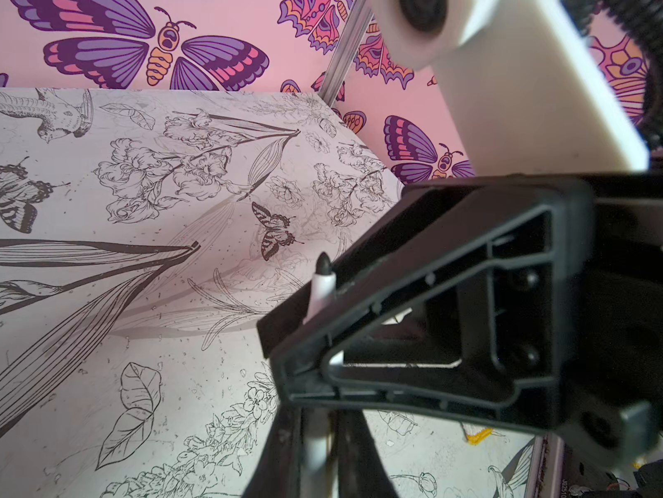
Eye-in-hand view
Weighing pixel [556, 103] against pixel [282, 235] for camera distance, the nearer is pixel [556, 103].
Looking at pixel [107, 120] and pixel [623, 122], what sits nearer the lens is pixel [623, 122].
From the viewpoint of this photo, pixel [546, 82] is 7.6 cm away.
